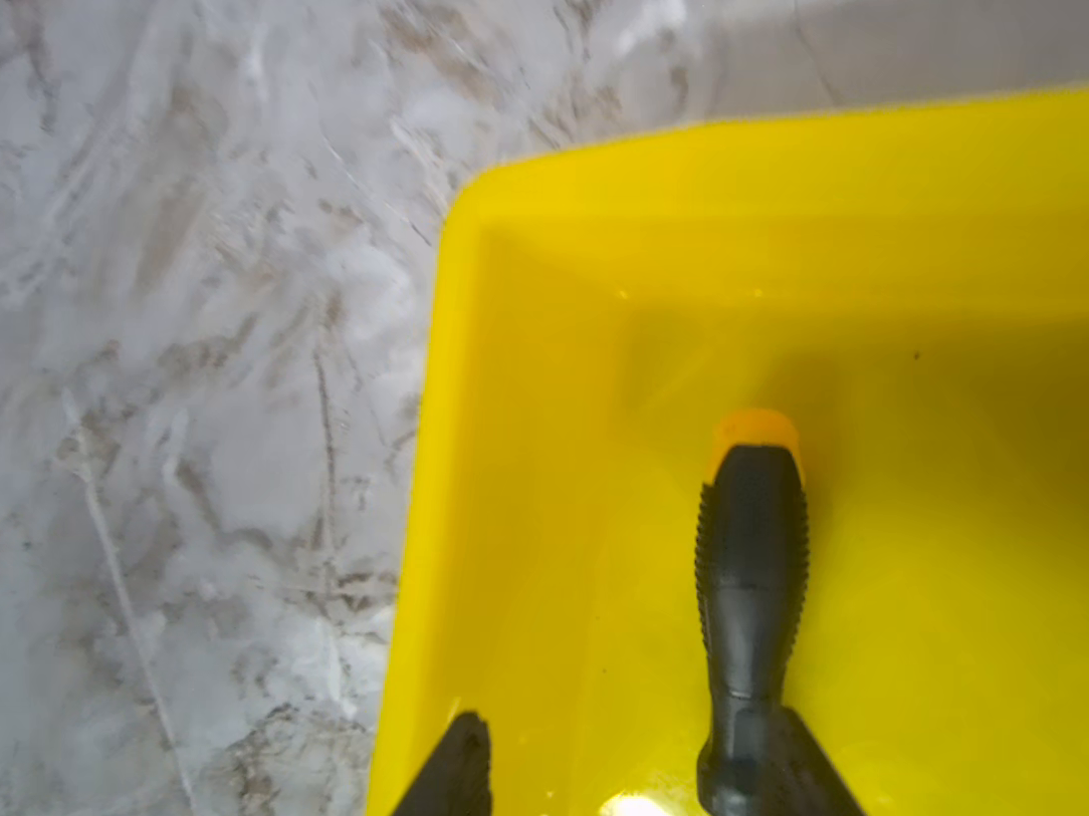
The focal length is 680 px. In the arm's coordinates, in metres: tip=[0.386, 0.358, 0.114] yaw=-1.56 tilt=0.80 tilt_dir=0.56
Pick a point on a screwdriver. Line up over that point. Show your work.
Screwdriver: pixel (750, 545)
Where the gripper would land: (739, 665)
Error right in the image ≈ 0.004 m
Error up in the image ≈ 0.023 m
Image right, in the arm's axes = (cos(yaw), sin(yaw)) = (cos(-1.56), sin(-1.56)) = (0.011, -1.000)
Image up, in the arm's axes = (-sin(yaw), cos(yaw)) = (1.000, 0.011)
Move = error right × image right + error up × image up = 0.004 × (0.011, -1.000) + 0.023 × (1.000, 0.011) = (0.023, -0.004) m
Target = tip + move = (0.386, 0.358) + (0.023, -0.004) = (0.409, 0.354) m
Length of the move = √(0.023² + (-0.004)²) = 0.023 m
Lined up before the move (within 0.02 m)? 0.023 ≥ 0.02, so no
